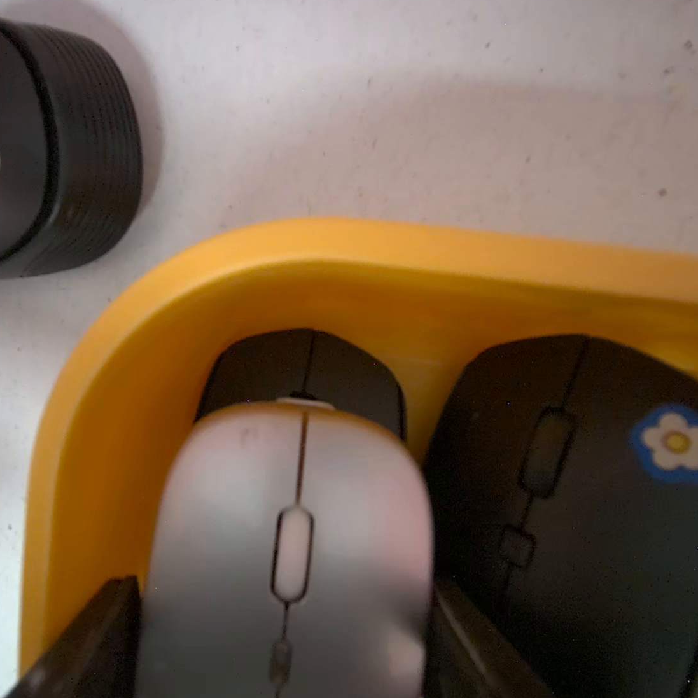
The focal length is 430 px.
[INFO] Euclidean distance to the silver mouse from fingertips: 2.5 cm
